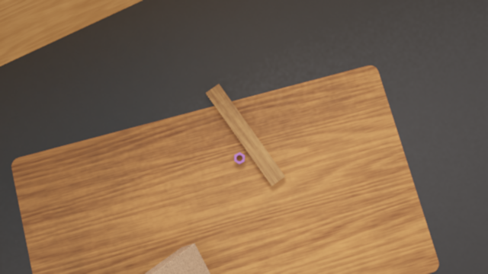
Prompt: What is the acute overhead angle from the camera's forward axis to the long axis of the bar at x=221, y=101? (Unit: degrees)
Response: 38

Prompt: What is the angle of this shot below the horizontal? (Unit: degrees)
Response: 85

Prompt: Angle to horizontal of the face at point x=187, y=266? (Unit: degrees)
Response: 46

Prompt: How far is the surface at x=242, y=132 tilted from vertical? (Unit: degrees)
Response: 90

